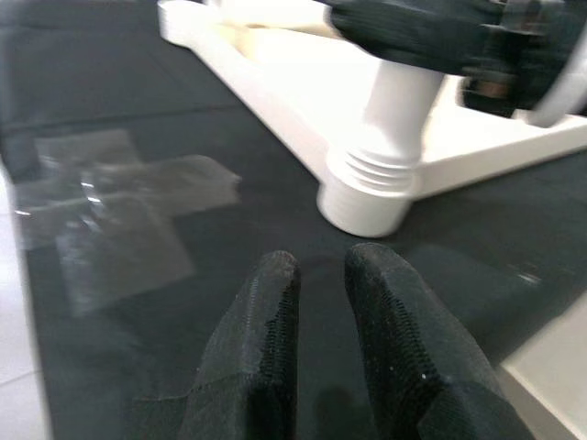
<question>Of the two, the socket at (371,188) and the point at (220,380), which is closest to the camera? Format: JSON</question>
<answer>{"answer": "point at (220,380)"}</answer>
<question>Can you tell how far the point at (329,160) is from the camera, in centimetres? Format: JSON</question>
<answer>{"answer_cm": 21.3}</answer>
<question>Need the closer of the point at (51,147) and the point at (147,236) to the camera. Format: JSON</question>
<answer>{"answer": "point at (147,236)"}</answer>
<question>What depth would a depth sensor at the camera report for the point at (82,92), in centimetres? Format: JSON</question>
<answer>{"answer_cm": 29.2}</answer>
<question>So how far away from us is the point at (81,351) in this picture, in centimetres? Format: JSON</question>
<answer>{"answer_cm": 14.2}</answer>
